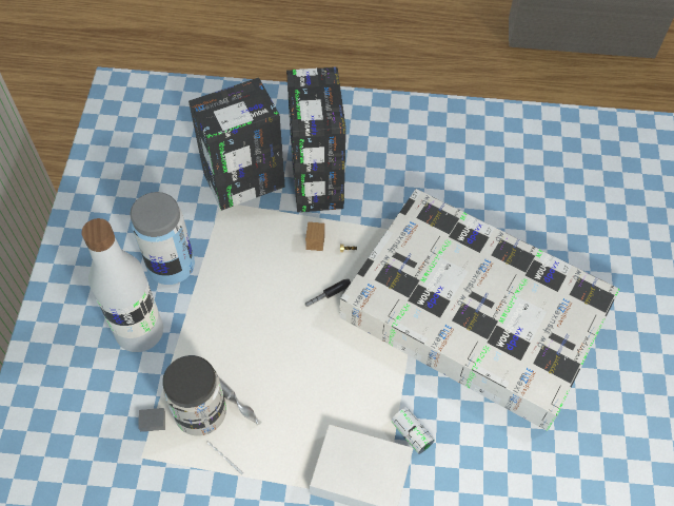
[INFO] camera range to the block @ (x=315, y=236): 112 centimeters
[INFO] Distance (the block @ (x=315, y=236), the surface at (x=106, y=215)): 29 centimeters
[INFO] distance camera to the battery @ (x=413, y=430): 99 centimeters
